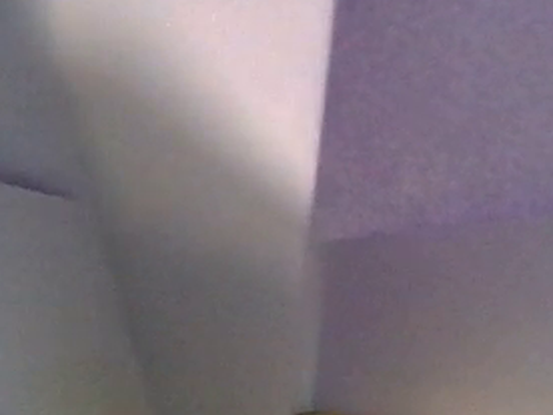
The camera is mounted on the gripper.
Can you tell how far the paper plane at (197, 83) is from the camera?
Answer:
It's roughly 7.5cm from the lens.
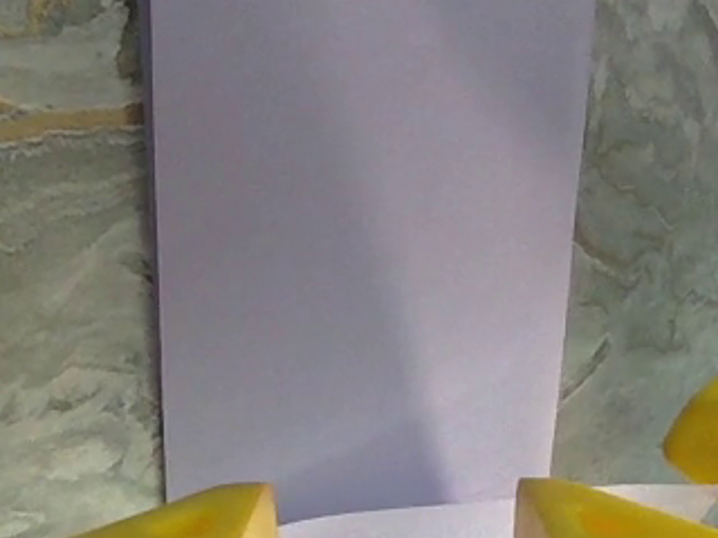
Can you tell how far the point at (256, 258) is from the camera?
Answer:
It's roughly 12.6cm from the lens.
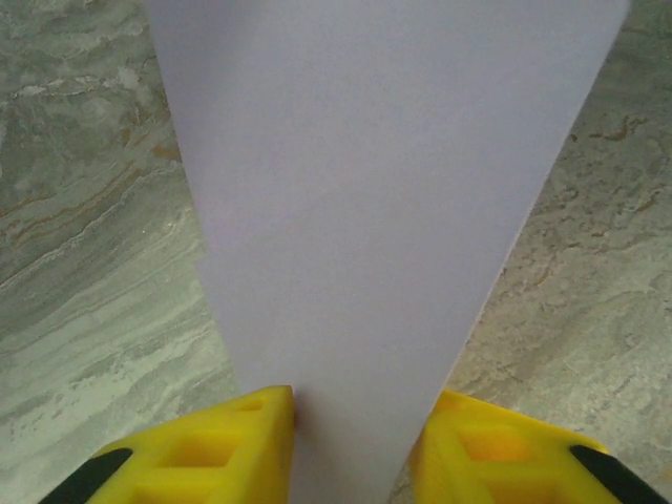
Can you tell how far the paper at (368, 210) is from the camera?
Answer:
It's roughly 10.4cm from the lens.
